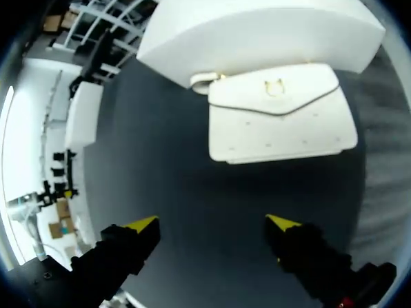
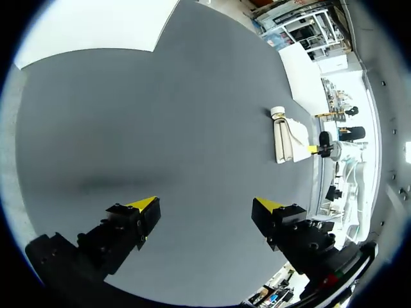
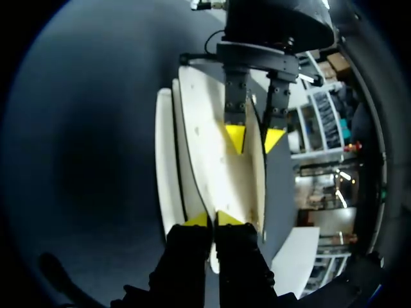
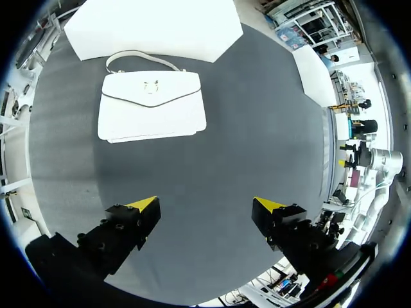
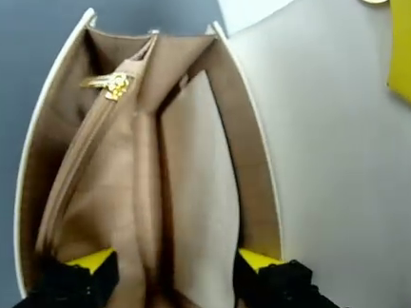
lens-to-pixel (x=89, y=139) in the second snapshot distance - 146 millimetres
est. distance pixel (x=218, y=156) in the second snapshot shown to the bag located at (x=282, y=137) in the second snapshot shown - 232 millimetres
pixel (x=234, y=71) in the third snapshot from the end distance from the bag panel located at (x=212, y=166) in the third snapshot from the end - 97 millimetres
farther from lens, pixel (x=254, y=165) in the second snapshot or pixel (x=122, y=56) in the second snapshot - Pixel (x=254, y=165) in the second snapshot
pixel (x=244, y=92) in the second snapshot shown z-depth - 315 millimetres
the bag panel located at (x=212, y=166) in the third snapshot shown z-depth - 135 millimetres
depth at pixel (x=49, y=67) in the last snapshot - 143 millimetres
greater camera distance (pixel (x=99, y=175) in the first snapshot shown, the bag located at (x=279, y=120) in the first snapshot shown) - Pixel (x=99, y=175) in the first snapshot shown
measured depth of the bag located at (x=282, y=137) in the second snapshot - 359 millimetres
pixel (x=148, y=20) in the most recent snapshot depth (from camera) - 239 millimetres
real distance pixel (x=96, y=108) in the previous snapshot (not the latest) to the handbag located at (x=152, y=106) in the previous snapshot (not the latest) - 149 millimetres
